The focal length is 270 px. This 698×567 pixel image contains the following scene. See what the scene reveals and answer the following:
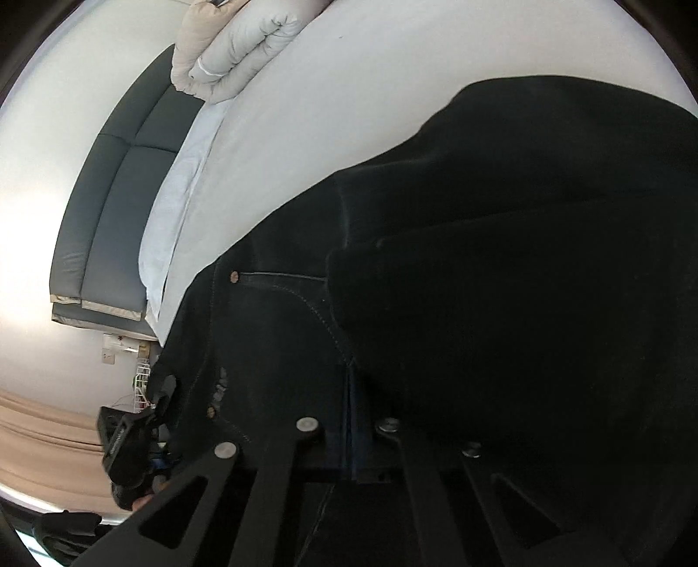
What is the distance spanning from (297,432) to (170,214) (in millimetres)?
1052

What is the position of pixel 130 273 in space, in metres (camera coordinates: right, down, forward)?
(-1.039, -0.133, 0.950)

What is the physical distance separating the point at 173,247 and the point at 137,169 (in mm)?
706

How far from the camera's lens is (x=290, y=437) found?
0.08 meters

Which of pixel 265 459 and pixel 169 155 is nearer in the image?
pixel 265 459

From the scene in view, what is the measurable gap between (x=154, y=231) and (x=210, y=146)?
401 millimetres

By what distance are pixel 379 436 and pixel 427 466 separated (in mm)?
22

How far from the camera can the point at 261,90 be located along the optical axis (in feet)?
1.53

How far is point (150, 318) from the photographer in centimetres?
89.3

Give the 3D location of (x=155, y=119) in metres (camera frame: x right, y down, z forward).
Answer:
(-1.065, -0.994, 0.908)

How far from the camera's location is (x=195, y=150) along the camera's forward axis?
85.3cm

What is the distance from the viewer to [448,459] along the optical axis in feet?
0.23

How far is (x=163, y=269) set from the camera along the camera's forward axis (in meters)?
0.79

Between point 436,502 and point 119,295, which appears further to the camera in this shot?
point 119,295

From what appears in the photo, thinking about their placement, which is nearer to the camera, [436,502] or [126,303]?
[436,502]

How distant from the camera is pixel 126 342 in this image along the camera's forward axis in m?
1.00

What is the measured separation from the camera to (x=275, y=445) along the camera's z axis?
0.08 metres
